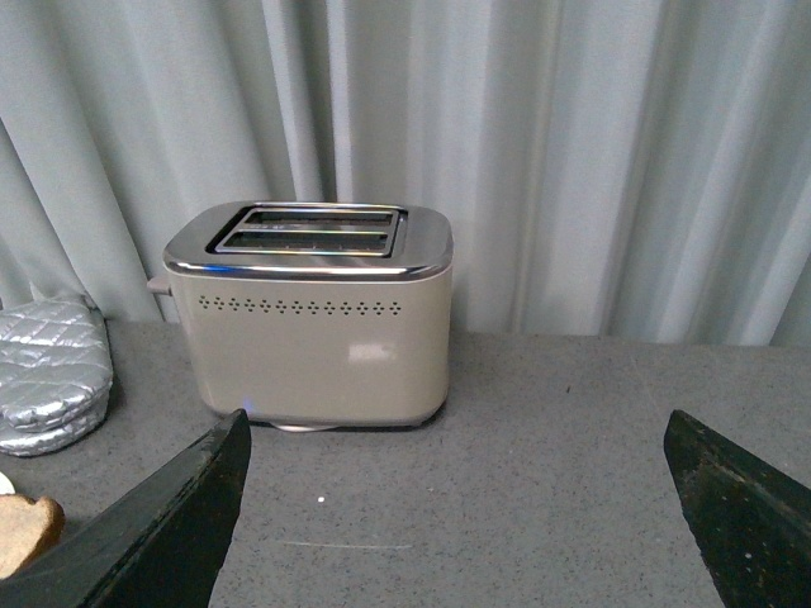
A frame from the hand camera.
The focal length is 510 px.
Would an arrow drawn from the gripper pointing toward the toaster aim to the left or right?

Left

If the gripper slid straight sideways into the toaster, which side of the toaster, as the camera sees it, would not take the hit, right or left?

Left

